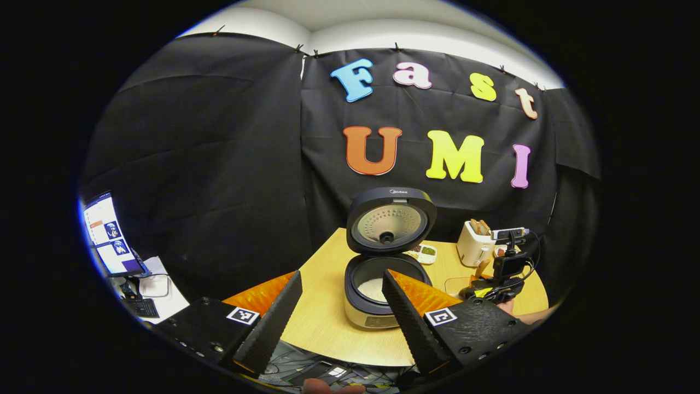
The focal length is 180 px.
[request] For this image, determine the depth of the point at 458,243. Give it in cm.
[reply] Roughly 67.2 centimeters
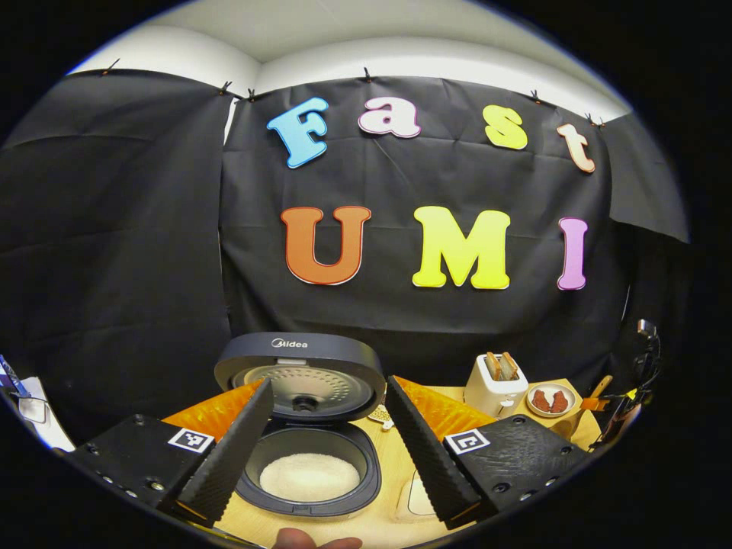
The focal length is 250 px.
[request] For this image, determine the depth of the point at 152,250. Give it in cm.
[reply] Roughly 53.7 centimeters
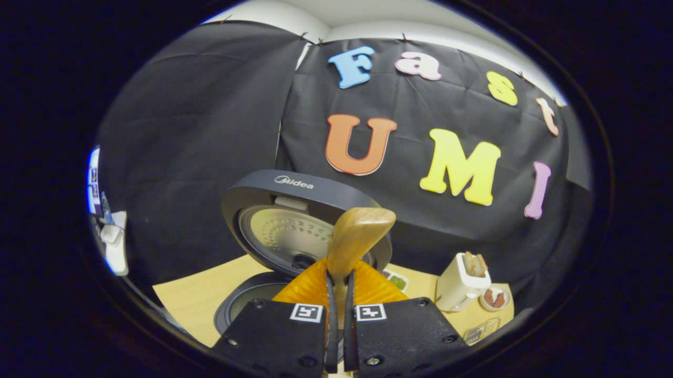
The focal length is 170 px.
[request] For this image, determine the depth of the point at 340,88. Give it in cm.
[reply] Roughly 70.4 centimeters
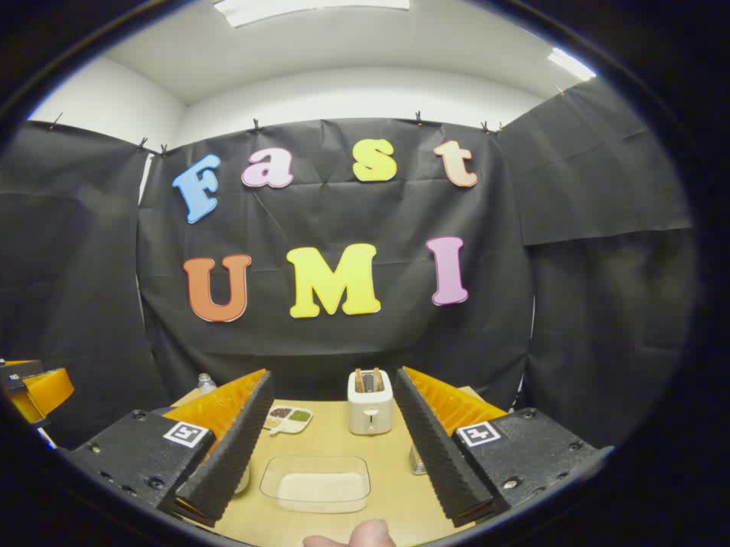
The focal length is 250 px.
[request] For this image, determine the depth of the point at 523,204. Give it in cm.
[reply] Roughly 95.9 centimeters
